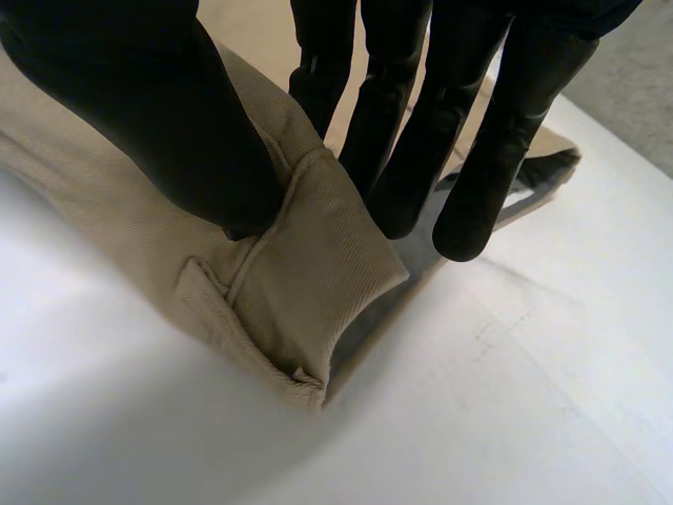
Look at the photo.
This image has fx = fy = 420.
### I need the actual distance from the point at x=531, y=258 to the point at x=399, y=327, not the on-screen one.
The estimated distance from the point at x=399, y=327 to the point at x=531, y=258 is 128 millimeters.

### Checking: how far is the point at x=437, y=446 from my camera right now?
Seen from the camera, the point at x=437, y=446 lies at a depth of 144 millimeters.

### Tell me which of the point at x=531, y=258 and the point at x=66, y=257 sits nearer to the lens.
Comparing how far the point at x=531, y=258 and the point at x=66, y=257 are from the camera, the nearer is the point at x=66, y=257.

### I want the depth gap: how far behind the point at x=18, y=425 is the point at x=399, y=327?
The additional distance from the camera to the point at x=399, y=327, beyond the point at x=18, y=425, is 71 millimeters.

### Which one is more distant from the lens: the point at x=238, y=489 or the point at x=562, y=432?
Comparing how far the point at x=238, y=489 and the point at x=562, y=432 are from the camera, the farther is the point at x=562, y=432.

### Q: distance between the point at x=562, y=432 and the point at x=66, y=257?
The distance separating the point at x=562, y=432 and the point at x=66, y=257 is roughly 201 millimeters.

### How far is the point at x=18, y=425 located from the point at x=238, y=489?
The real-world distance between the point at x=18, y=425 and the point at x=238, y=489 is approximately 57 millimeters.

